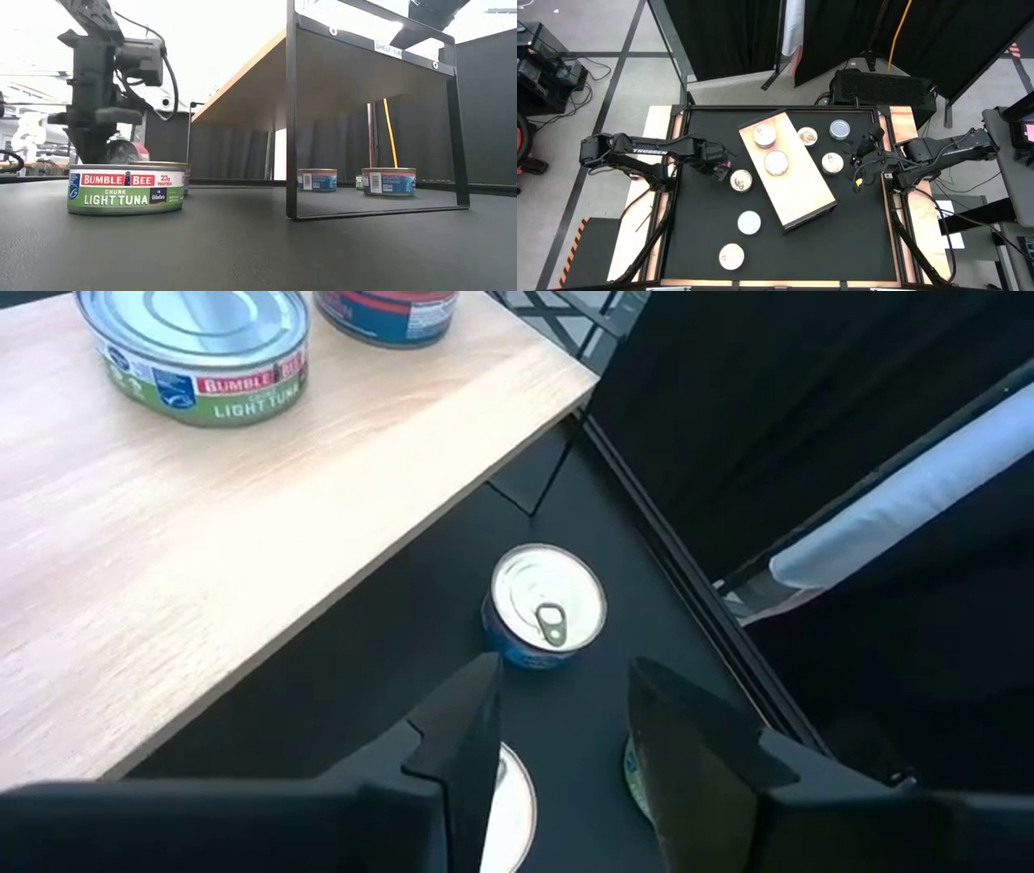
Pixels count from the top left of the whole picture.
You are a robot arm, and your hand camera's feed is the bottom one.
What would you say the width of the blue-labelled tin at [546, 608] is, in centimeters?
The blue-labelled tin at [546, 608]: about 8.0 cm.

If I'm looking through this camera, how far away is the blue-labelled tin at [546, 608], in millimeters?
Roughly 365 mm from the viewpoint.

